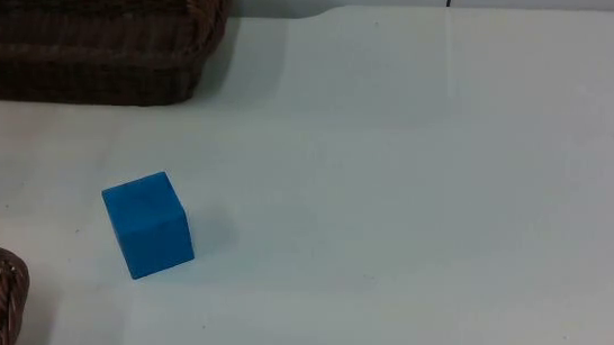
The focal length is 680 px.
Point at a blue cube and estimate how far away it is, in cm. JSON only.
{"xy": [146, 212], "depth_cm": 47.9}
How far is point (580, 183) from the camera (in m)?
0.548
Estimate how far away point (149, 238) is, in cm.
47.8
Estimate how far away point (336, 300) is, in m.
0.483
